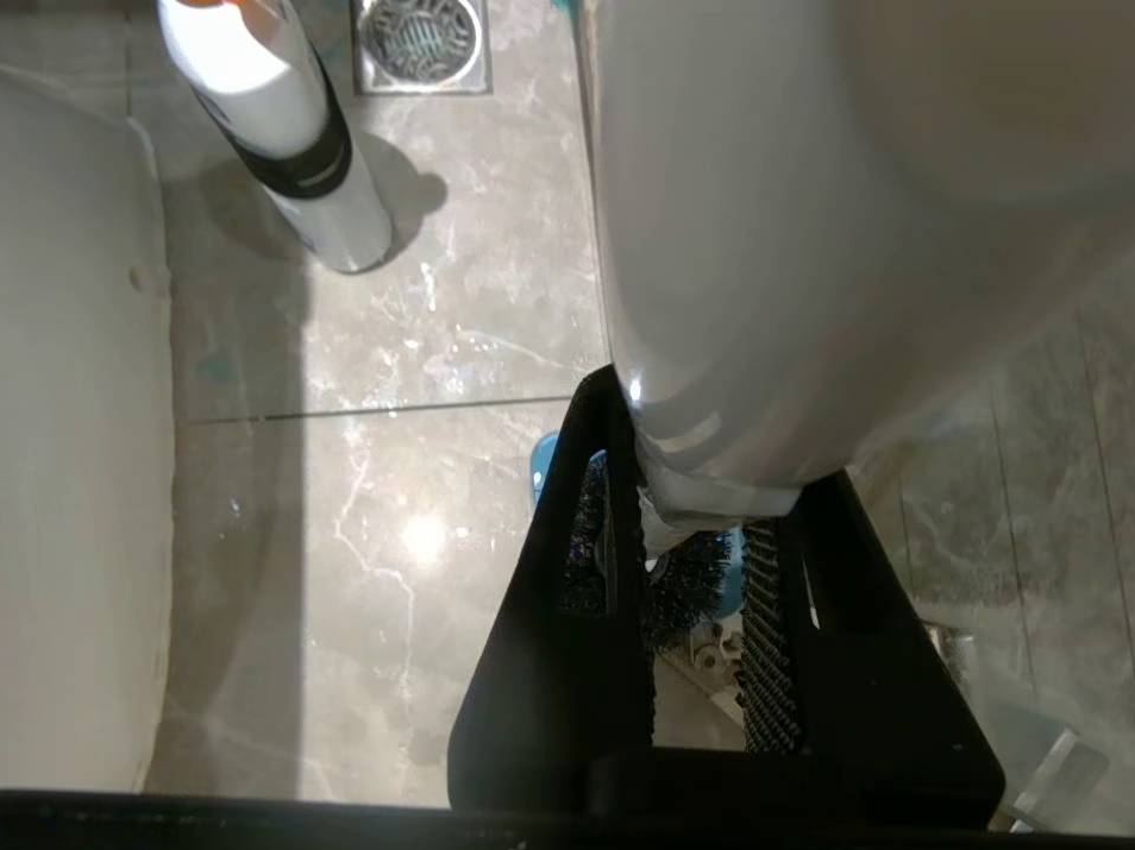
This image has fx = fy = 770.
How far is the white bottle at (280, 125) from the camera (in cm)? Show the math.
Physical size ≈ 5.6 cm
Endpoints: (234, 148), (337, 98)
Size in the image = sqrt((337 - 234)^2 + (148 - 98)^2) = 114 px
Distance from the camera = focal length * physical size / size in the image = 770 * 5.6 / 114 = 37.8 cm
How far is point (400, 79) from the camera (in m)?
0.584
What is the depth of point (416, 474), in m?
0.542
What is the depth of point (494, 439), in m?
0.547
